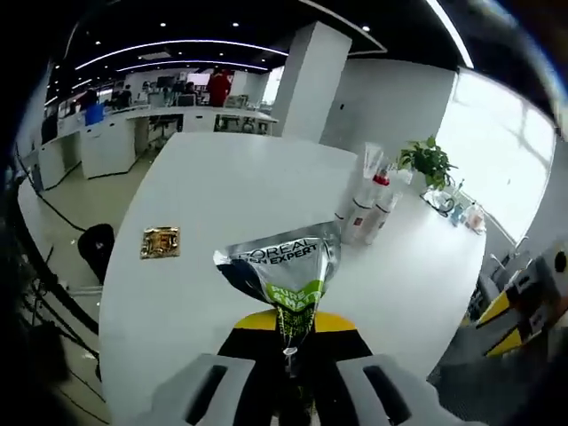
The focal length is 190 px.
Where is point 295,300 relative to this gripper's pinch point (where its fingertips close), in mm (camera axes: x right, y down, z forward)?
(4, -9, -28)

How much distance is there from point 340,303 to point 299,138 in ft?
9.390

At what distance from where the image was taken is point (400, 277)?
1.002 ft

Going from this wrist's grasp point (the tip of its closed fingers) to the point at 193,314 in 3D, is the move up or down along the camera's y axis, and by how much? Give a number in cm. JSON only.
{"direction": "down", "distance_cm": 4.9}

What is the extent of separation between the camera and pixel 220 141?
2.303 feet

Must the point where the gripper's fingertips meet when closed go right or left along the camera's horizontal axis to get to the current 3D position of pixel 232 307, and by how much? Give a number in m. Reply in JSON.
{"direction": "left", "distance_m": 0.067}

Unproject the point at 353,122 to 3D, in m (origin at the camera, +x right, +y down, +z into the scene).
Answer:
(1.079, -1.825, 2.851)

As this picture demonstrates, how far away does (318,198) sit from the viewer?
0.472m

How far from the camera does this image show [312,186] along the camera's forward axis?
52.4 cm

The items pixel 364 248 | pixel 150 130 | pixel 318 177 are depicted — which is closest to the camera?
pixel 364 248

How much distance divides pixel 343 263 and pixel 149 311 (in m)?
0.293

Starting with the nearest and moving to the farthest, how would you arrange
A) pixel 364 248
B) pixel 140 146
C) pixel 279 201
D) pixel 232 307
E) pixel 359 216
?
pixel 232 307 → pixel 359 216 → pixel 364 248 → pixel 279 201 → pixel 140 146

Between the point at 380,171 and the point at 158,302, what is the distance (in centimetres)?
40.1

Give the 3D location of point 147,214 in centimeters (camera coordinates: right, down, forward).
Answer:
(-26.1, -1.9, 26.4)

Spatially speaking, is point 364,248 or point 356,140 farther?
point 356,140

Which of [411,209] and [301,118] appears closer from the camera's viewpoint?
[411,209]

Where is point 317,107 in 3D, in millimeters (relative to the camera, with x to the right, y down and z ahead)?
(373, -1790, 2455)

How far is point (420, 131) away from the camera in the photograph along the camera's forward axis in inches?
76.13

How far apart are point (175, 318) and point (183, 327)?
0.047 feet

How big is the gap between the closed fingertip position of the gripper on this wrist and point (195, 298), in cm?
13.2

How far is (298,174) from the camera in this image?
57.6cm

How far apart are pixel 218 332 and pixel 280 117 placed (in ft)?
9.676

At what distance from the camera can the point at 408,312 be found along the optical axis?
0.782 ft

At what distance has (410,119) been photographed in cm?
200.3

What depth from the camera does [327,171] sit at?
68.8cm

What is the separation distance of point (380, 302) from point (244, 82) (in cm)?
625.6

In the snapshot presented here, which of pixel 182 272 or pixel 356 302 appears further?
pixel 356 302
